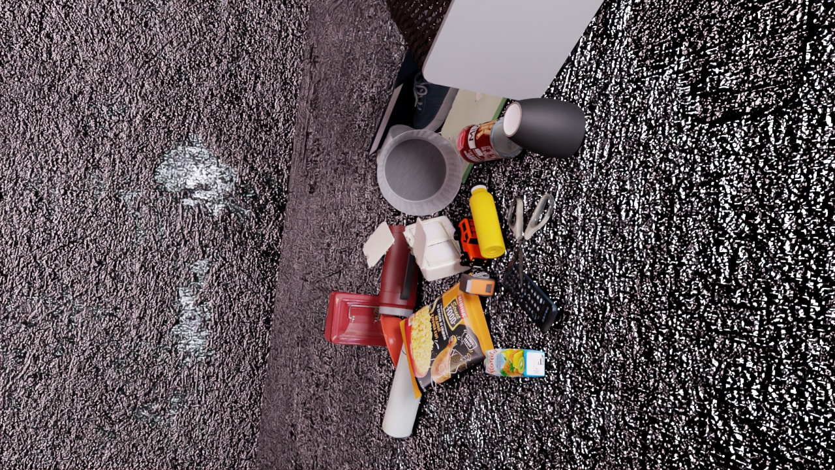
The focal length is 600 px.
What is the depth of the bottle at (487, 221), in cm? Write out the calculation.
Edges: (477, 184), (494, 258)
Actual span across the view ≈ 13.4 cm
Span in the image = √((494 − 477)² + (258 − 184)²) = 76 px
Distance from the camera = focal length × actual span / span in the image = 600 × 13.4 / 76 = 105.8 cm
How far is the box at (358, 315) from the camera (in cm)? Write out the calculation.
Edges: (324, 335), (383, 335)
Actual span across the view ≈ 14.4 cm
Span in the image = 383 − 324 = 59 px
Distance from the camera = focal length × actual span / span in the image = 600 × 14.4 / 59 = 146.4 cm
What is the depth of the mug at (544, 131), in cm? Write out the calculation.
Edges: (503, 128), (585, 128)
Actual span across the view ≈ 12.3 cm
Span in the image = 585 − 503 = 82 px
Distance from the camera = focal length × actual span / span in the image = 600 × 12.3 / 82 = 90.0 cm
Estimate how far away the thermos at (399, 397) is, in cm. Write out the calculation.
Edges: (405, 350), (384, 431)
Actual span across the view ≈ 17.8 cm
Span in the image = √((405 − 384)² + (431 − 350)²) = 84 px
Distance from the camera = focal length × actual span / span in the image = 600 × 17.8 / 84 = 127.1 cm
